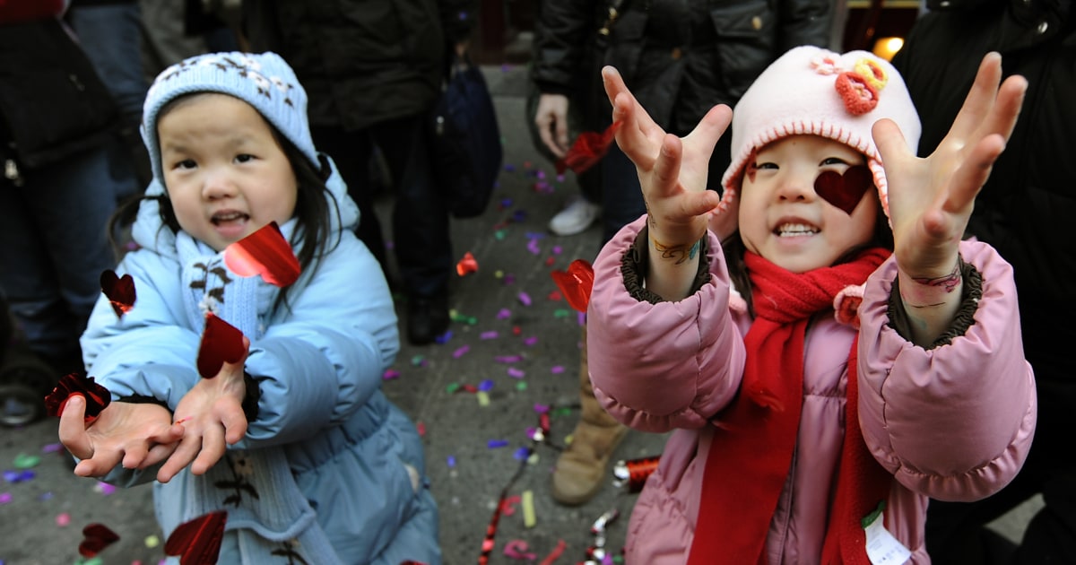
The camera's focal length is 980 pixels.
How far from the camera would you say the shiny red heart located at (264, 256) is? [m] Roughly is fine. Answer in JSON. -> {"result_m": 1.03}
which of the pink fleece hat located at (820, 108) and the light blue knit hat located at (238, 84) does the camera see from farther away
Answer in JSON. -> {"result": "light blue knit hat"}
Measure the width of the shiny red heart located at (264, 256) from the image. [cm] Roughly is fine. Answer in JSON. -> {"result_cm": 6}
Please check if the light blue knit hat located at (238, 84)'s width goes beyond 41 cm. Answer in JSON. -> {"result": false}
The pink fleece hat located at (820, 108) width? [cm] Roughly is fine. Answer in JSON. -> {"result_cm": 18}
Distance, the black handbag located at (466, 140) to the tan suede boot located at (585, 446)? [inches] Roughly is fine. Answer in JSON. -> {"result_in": 23}
